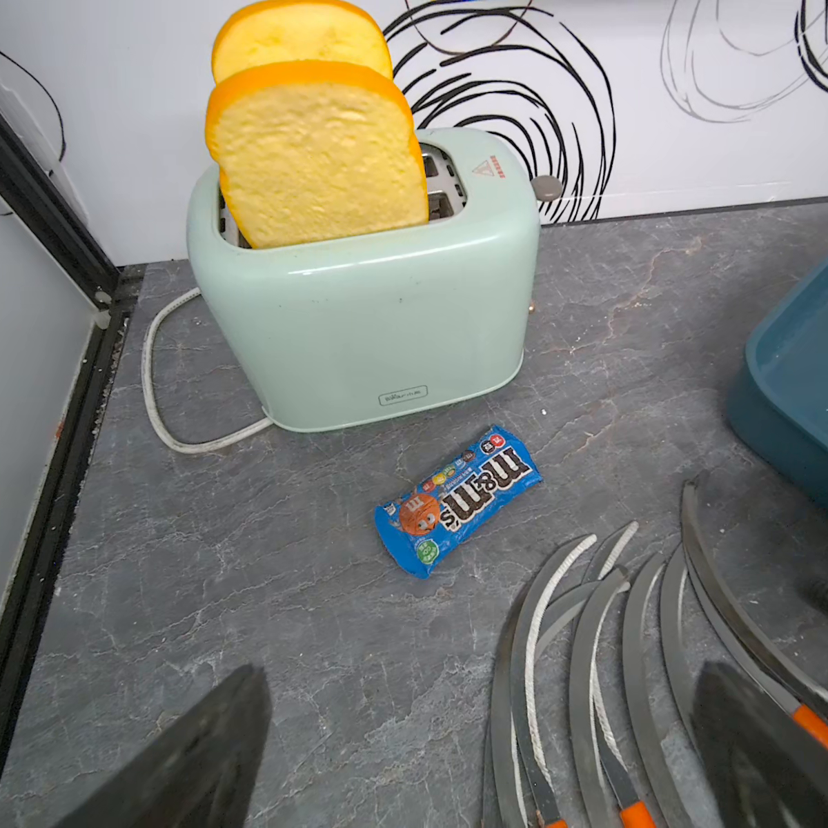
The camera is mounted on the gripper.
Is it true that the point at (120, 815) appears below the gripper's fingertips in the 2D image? Yes.
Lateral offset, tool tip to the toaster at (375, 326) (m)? Left 0.07 m.
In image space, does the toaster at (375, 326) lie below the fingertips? No.
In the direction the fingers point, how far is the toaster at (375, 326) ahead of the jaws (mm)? 230 mm.
